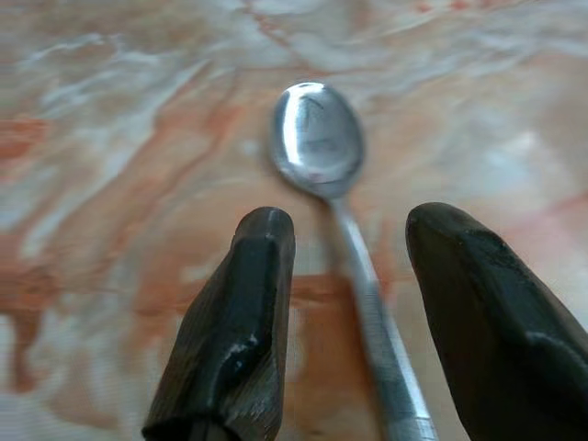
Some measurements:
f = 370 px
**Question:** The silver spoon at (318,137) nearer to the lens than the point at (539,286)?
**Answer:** no

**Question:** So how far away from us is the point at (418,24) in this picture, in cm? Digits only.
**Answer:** 22.0

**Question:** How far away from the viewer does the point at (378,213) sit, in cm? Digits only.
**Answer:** 14.2

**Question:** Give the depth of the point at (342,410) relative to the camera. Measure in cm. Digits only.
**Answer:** 10.5

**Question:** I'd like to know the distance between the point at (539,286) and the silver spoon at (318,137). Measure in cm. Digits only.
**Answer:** 11.3

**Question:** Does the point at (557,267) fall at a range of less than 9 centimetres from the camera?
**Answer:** no

